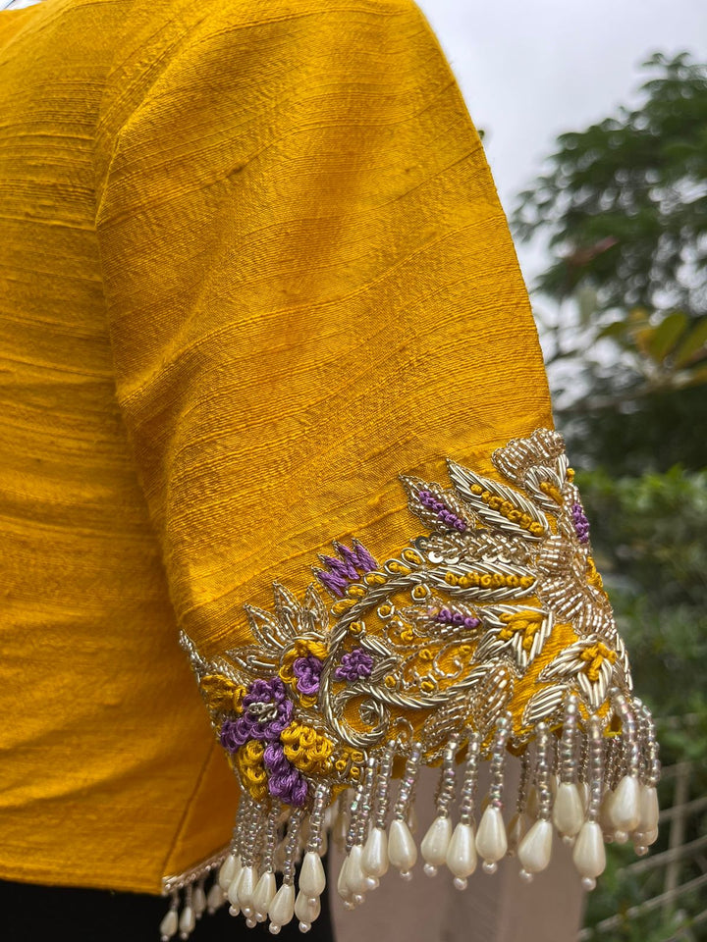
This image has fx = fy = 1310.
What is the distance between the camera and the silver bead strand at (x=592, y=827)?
around 13.6 in
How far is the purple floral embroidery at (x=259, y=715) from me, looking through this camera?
around 14.7 in
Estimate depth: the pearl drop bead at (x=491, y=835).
around 13.7 in
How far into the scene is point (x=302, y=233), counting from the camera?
around 15.4 in
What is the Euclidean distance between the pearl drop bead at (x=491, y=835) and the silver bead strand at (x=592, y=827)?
around 1.0 in
